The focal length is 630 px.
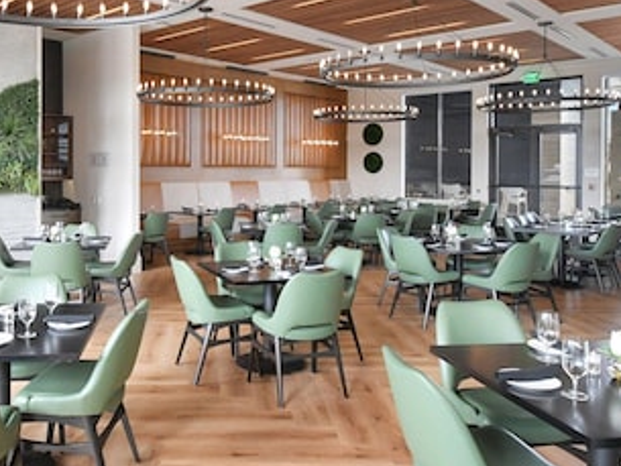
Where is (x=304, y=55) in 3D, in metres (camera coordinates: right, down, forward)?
(-0.16, -3.61, 12.57)

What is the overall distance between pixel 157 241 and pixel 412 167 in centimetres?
812

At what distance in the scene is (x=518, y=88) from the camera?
14.5 metres

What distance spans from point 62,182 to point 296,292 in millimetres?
7800

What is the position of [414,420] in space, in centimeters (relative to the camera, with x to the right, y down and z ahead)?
(36, 66, 242)

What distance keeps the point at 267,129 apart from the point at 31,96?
24.4ft

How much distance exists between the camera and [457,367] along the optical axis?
2.97 m

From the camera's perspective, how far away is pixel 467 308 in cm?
357

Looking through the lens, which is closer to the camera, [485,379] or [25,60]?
[485,379]

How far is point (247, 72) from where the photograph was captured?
14.3 meters

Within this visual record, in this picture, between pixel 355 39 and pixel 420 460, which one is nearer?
pixel 420 460

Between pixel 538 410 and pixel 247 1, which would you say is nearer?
pixel 538 410

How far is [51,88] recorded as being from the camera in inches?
422

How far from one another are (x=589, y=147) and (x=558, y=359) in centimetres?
1236

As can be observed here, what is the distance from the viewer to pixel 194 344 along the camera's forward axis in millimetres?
6018

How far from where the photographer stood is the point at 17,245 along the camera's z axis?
789 centimetres

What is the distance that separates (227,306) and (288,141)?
10712 mm

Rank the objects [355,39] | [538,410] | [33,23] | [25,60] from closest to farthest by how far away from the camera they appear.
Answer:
[538,410] < [33,23] < [25,60] < [355,39]

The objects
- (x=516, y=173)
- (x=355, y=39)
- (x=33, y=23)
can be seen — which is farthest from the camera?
(x=516, y=173)

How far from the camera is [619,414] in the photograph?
2519 millimetres

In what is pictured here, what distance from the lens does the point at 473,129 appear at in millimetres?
15407

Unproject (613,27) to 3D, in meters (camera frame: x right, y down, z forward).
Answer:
(4.77, -3.32, 10.48)

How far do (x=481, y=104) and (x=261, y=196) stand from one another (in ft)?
19.0
